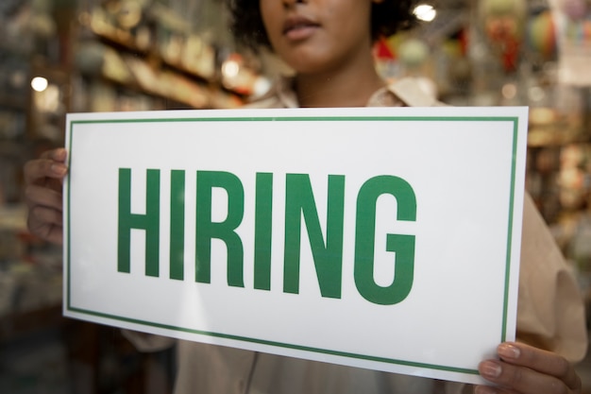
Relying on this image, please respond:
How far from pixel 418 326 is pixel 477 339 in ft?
0.16

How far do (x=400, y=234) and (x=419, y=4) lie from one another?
24 centimetres

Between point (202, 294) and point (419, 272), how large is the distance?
22cm

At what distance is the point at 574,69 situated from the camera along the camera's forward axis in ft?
1.69

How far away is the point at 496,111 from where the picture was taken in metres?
0.37

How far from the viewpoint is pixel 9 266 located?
0.85 meters

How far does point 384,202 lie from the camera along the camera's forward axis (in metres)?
0.39

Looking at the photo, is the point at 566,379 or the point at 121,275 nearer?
the point at 566,379

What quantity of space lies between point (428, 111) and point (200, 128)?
0.22 metres

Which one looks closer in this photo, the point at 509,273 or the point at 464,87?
the point at 509,273

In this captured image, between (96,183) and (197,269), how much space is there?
0.16 meters

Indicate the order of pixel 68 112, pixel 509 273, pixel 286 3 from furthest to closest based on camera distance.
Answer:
pixel 68 112, pixel 286 3, pixel 509 273

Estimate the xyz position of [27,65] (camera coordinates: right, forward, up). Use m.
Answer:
(-0.48, 0.78, 0.24)

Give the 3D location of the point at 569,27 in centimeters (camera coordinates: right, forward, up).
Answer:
(33, 52, 20)

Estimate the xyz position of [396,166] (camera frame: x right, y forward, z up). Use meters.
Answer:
(0.09, 0.39, 0.03)

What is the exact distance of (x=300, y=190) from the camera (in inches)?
16.3

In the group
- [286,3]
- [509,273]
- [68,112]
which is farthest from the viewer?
[68,112]

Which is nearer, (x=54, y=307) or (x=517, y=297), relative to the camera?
(x=517, y=297)

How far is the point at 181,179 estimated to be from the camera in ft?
1.49

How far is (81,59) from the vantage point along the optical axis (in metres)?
0.64

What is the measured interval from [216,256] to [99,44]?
372mm

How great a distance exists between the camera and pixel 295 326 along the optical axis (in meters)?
0.42

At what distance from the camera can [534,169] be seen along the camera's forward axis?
16.8 inches
